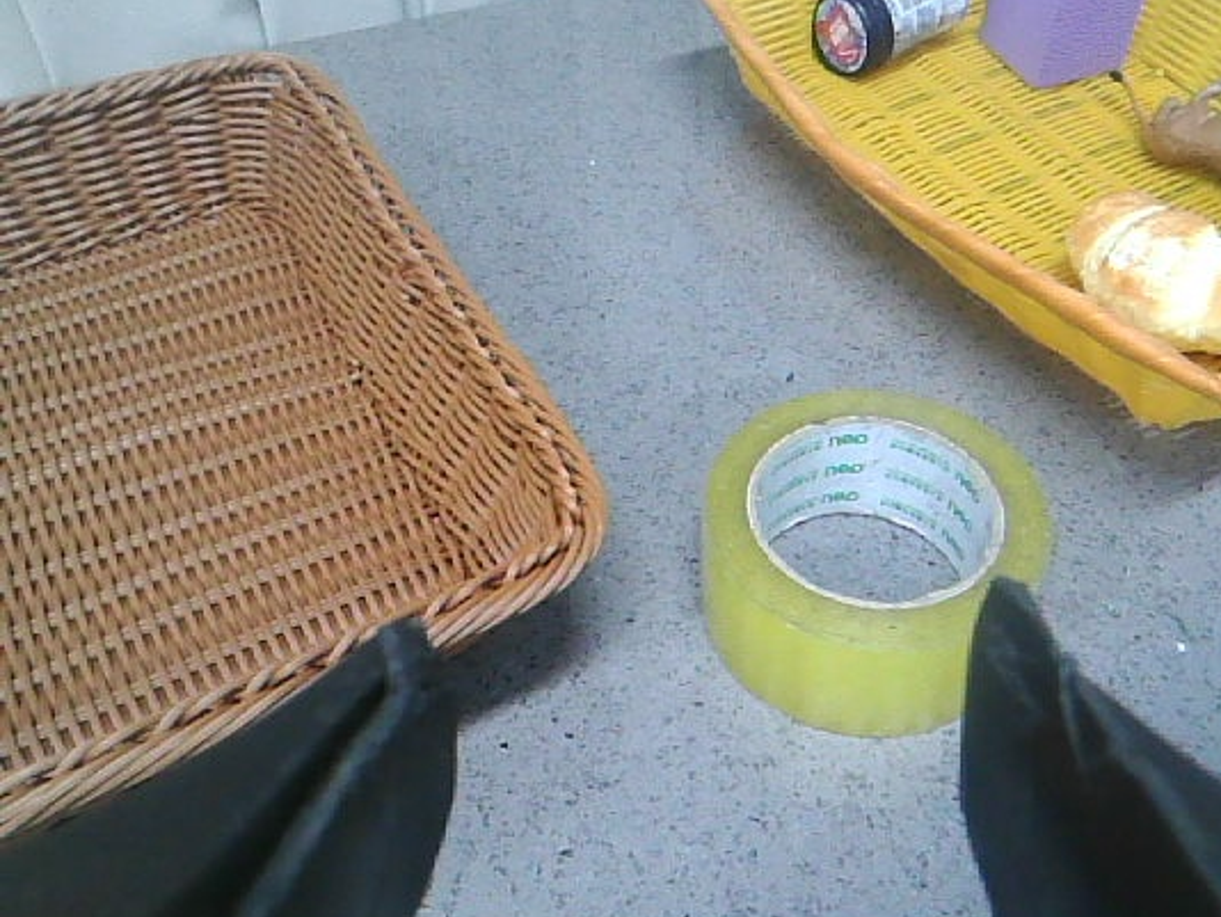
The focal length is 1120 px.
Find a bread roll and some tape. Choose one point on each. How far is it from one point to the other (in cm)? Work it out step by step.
Bread roll: pixel (1155, 261), depth ≈ 43.3 cm
Tape: pixel (851, 666), depth ≈ 32.5 cm
Difference across the image ≈ 18.7 cm
Depth difference = 43.3 − 32.5 = 10.8 cm
Distance = √(difference across the image² + depth difference²) = √(18.7² + 10.8²) = 21.6 cm
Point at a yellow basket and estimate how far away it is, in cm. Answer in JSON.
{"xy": [984, 163], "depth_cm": 57.4}
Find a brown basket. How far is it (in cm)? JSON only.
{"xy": [282, 444], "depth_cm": 41.3}
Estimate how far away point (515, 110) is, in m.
0.614
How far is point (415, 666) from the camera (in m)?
0.101
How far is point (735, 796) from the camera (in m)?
0.336
